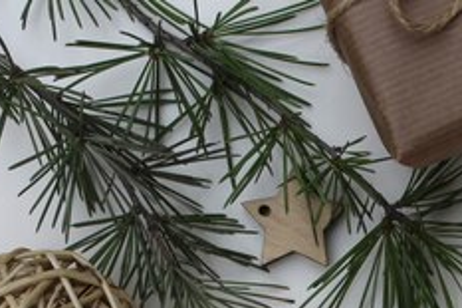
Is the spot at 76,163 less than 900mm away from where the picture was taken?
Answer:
Yes.
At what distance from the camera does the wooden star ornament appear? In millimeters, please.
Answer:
585mm.
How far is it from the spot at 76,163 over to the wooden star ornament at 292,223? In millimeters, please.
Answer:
65mm.
